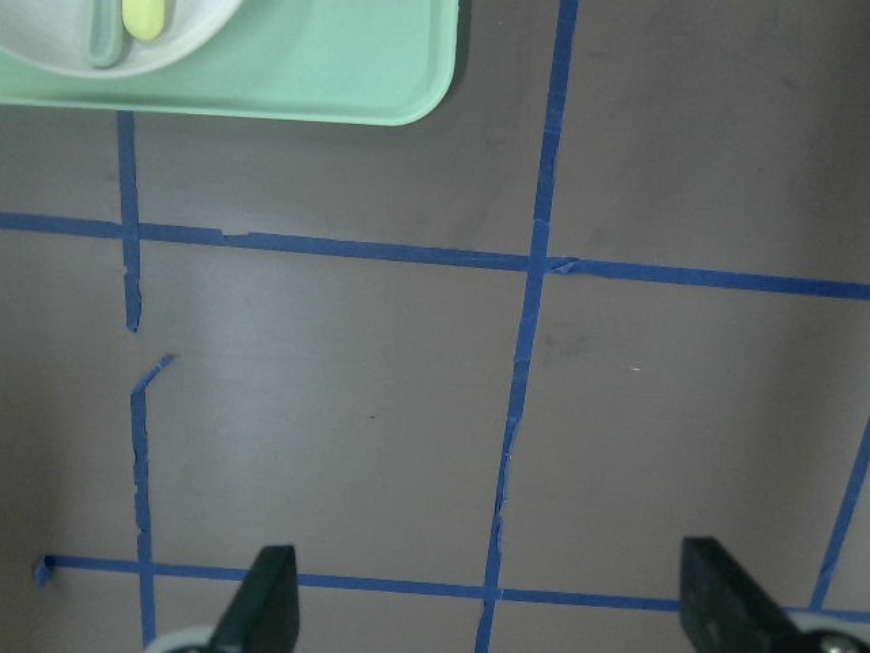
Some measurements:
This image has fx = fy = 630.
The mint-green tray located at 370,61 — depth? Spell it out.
three hundred forty-eight millimetres
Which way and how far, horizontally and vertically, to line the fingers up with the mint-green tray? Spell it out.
fifty-one millimetres to the left, one hundred eighty-four millimetres up
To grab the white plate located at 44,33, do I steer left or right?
left
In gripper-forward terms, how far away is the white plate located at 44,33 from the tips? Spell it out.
two hundred one millimetres
